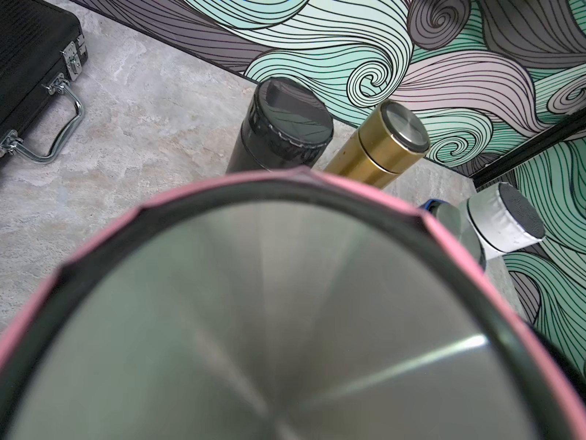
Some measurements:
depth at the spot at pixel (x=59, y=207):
0.27 metres.
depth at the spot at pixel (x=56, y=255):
0.25 metres.
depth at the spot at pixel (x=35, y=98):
0.28 metres.
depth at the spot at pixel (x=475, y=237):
0.21 metres.
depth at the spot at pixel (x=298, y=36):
0.51 metres.
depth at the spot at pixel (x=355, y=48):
0.53 metres.
